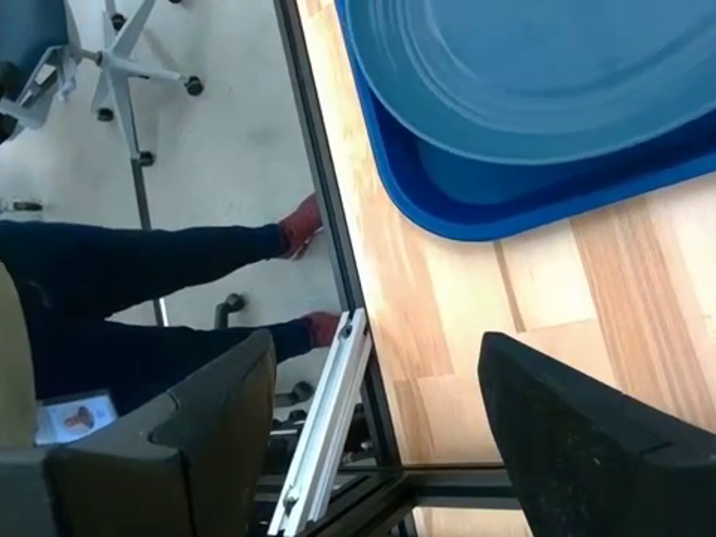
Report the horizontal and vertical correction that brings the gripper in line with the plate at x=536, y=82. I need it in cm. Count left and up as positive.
(-9.9, 6.1)
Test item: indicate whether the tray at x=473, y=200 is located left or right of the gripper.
right
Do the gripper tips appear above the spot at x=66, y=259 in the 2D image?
no
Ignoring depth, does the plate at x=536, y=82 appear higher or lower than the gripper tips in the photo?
higher
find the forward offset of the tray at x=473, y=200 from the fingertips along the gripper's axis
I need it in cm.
19.6
